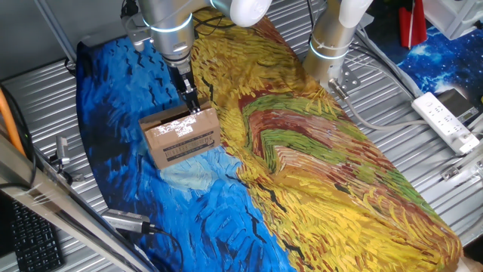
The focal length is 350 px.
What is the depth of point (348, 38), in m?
1.035
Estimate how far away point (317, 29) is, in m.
1.049
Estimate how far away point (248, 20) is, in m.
0.661
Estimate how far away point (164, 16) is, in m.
0.664
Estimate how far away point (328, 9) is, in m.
0.970
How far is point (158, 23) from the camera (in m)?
0.680
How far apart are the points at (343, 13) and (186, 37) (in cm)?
45.1
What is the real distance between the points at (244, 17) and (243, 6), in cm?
2.3
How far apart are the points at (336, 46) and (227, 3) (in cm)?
51.6
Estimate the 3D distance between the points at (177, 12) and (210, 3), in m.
0.068
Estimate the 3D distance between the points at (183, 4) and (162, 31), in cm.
7.9
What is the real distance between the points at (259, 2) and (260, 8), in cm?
1.6
